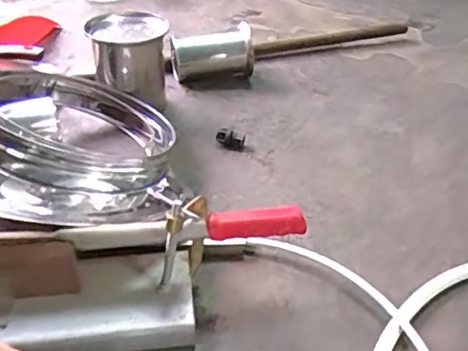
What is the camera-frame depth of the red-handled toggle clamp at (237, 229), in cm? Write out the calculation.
Edge pixels: (165, 238), (306, 223)
Physical span across the line of sight ≈ 17.0 cm
Span in pixels = √((306 - 165)² + (238 - 223)²) = 142 px
Focal length ≈ 550 px
Depth = focal length · physical span / span in pixels = 550 · 17.0 / 142 = 65.8 cm
